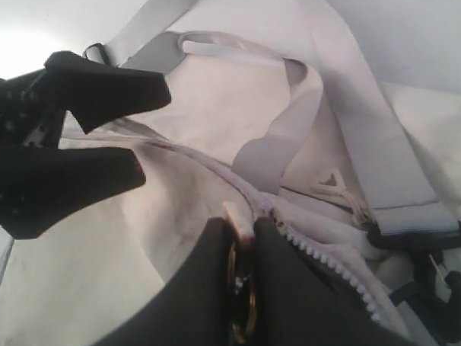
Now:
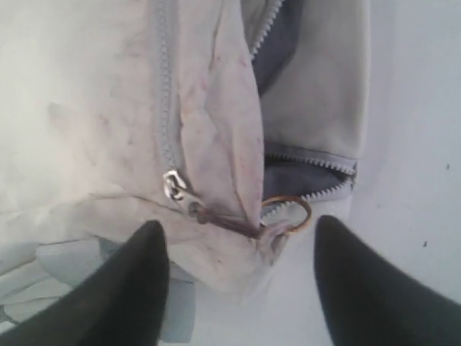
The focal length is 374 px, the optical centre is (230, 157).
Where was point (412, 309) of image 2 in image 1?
on the gripper
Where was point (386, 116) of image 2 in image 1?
out of view
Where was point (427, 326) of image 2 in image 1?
on the gripper
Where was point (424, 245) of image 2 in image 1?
out of view
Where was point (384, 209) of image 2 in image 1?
out of view
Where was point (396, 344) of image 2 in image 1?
on the gripper
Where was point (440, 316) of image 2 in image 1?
on the gripper
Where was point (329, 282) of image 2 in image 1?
on the gripper
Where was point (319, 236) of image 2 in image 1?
on the gripper
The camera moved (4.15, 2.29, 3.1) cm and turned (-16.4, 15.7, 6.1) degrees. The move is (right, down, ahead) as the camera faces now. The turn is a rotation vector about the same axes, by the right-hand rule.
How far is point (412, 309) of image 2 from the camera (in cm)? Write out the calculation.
Same point in image 1: it moves with the camera, so can't triangulate
Depth by eye ≈ 6.8 cm
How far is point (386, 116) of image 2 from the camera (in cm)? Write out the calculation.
Same point in image 1: out of view, so can't triangulate
Depth by eye ≈ 25.9 cm
